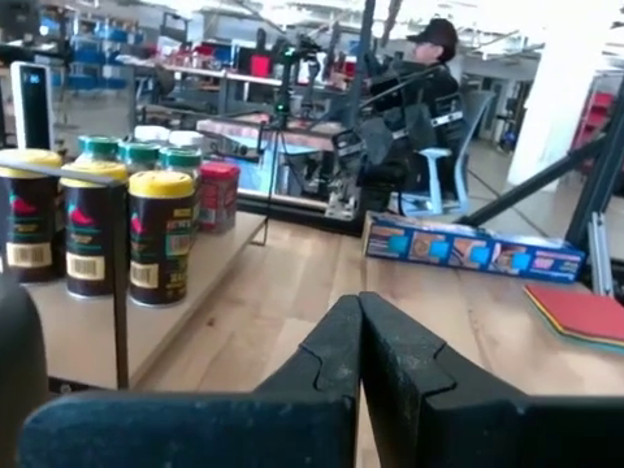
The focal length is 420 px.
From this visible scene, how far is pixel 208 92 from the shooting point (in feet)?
12.196

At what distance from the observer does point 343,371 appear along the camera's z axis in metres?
0.065

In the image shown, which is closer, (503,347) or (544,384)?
(544,384)

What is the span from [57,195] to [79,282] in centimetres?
7.5

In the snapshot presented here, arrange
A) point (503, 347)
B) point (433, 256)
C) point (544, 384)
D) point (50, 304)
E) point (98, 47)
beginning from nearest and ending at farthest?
1. point (50, 304)
2. point (544, 384)
3. point (503, 347)
4. point (433, 256)
5. point (98, 47)

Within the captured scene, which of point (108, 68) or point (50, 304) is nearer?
point (50, 304)

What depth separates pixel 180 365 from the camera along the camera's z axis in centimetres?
36.7

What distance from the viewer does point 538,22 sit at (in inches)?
142.96

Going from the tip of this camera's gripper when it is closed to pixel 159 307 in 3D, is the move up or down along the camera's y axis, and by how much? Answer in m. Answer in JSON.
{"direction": "down", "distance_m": 0.044}

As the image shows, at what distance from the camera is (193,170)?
46.3 cm

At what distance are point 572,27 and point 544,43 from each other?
9.53 inches

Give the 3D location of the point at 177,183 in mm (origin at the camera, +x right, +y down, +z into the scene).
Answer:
(-106, -39, 335)

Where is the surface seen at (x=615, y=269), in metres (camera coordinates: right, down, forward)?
(0.549, 0.065, 0.745)

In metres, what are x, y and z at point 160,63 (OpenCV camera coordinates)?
(-1.299, -1.467, 3.641)

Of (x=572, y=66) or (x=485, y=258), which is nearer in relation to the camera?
(x=485, y=258)

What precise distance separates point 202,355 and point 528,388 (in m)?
0.312

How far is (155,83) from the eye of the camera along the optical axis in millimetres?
3673

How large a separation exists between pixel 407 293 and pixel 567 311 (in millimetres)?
213

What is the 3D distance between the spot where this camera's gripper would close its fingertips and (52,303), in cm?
33.5

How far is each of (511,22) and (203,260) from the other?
13.717 feet

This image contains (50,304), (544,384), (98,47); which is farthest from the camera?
(98,47)

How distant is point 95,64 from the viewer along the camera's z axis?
3.505 m

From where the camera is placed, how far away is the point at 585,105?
3.842 meters

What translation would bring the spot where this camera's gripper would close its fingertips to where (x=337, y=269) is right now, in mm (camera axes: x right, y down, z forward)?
(25, 32, 500)

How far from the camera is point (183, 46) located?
362.9cm

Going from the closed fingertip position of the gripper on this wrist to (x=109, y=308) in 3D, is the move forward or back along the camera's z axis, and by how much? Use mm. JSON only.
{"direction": "forward", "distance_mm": 248}

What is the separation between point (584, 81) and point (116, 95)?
4033mm
